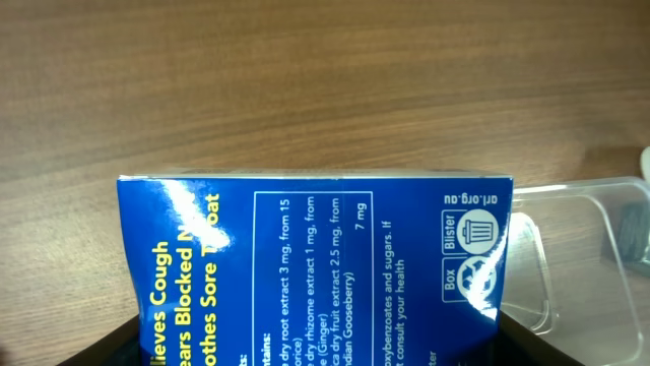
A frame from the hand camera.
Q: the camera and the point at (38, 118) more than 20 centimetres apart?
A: Yep.
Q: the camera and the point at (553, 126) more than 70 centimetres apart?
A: Nope.
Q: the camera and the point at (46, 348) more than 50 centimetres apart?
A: Nope.
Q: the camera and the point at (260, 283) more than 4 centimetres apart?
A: Yep.
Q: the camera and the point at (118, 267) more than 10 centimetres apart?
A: Yep.
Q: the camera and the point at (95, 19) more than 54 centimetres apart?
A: Nope.
